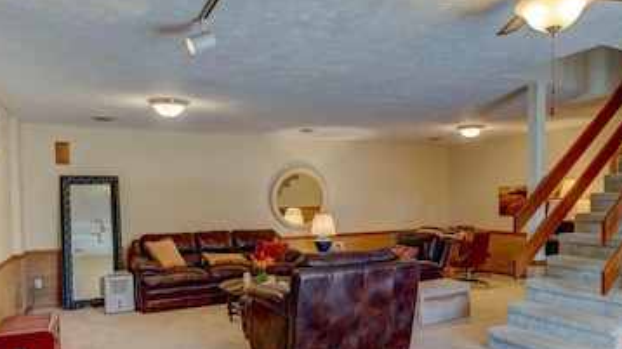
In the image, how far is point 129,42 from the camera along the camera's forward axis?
3421 mm

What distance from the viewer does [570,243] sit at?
4.55m

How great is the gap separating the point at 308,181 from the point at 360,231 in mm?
1360

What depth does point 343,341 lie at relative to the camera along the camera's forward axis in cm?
379

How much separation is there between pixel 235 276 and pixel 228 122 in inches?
77.5

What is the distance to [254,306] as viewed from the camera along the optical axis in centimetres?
416

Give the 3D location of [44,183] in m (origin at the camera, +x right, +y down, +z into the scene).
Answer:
(-3.38, 0.13, 6.83)

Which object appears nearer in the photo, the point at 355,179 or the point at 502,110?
the point at 502,110

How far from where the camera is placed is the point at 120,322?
225 inches

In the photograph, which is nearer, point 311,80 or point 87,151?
point 311,80

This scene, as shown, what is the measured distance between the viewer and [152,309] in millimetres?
6171

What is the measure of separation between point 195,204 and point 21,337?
4.07m

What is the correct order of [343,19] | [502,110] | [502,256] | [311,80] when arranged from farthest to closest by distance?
[502,256] → [502,110] → [311,80] → [343,19]

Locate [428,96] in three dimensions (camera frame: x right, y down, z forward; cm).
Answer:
(117, -76, 514)

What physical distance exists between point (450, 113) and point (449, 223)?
416 centimetres

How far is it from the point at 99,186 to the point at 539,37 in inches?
224

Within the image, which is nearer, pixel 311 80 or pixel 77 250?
pixel 311 80

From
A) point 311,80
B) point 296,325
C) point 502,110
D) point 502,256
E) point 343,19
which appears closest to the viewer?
point 343,19

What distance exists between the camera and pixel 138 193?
730 cm

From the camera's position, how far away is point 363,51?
3607 millimetres

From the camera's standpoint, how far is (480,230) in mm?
8869

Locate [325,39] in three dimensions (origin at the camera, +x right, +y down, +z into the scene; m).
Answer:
(0.10, -0.85, 3.34)

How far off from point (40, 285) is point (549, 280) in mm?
6021
